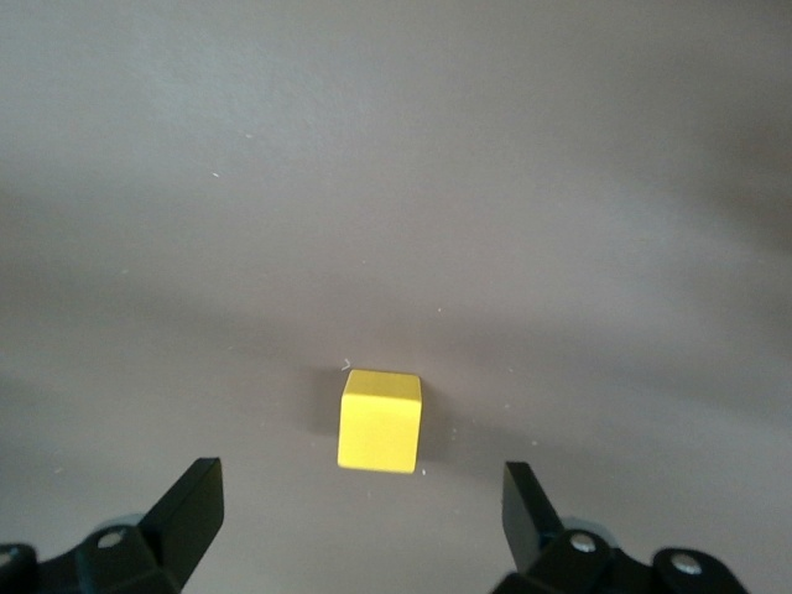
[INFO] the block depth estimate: 11.7 in
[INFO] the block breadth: 2.0 in
